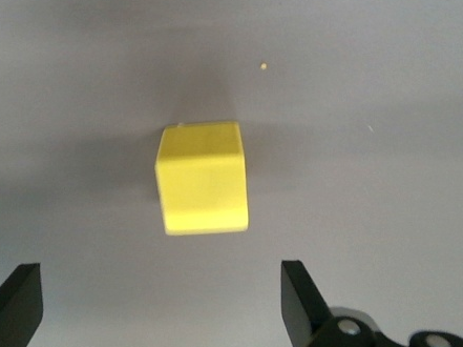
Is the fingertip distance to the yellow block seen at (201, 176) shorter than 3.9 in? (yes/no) Yes.
